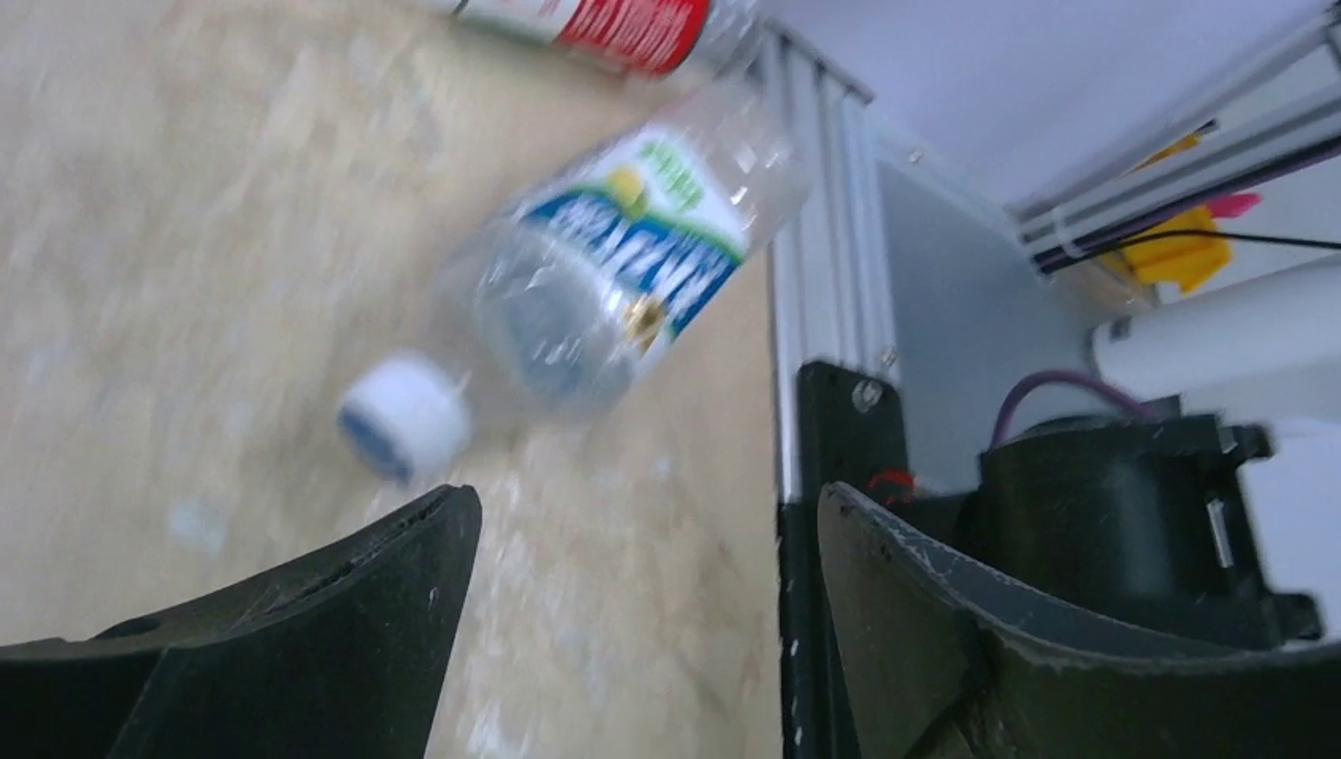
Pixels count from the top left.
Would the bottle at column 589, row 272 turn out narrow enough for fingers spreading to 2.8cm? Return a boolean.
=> False
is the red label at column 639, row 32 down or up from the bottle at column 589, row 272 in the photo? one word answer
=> Up.
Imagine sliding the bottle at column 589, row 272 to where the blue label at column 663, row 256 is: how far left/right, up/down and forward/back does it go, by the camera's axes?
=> 1.9cm right, 0.8cm up, 2.1cm forward.
